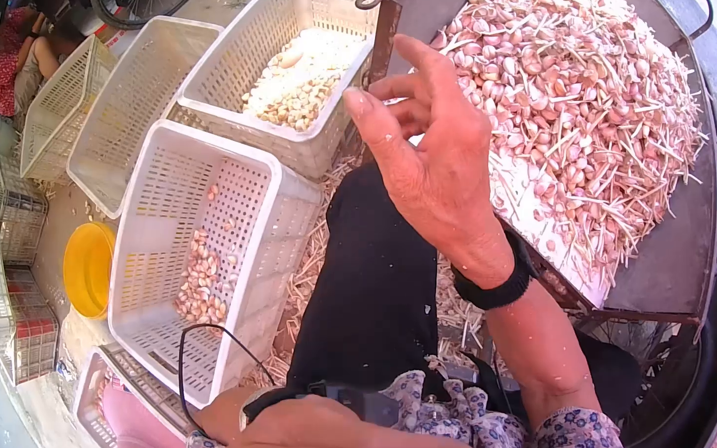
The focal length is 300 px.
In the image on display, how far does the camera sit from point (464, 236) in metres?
0.160

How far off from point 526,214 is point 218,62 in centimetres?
73.5

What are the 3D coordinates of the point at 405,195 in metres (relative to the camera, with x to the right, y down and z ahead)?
(0.025, -0.015, 0.158)

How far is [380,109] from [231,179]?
748mm

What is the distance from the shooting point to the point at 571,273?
44.3cm

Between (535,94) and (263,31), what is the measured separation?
0.696 m

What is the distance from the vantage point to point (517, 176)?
17.94 inches

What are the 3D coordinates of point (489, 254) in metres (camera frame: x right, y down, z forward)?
(0.078, 0.018, 0.167)

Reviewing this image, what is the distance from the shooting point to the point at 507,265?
0.568 ft

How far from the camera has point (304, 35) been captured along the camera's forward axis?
0.869 metres

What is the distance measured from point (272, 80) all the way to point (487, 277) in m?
0.812

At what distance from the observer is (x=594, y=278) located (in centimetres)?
44.1

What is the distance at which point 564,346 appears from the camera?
192mm

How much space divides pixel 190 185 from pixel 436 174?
29.92 inches

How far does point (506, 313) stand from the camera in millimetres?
188

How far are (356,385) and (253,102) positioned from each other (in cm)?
75.9

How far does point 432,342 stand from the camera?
37.4cm

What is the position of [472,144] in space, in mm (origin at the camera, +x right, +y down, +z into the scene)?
(57, -40, 141)
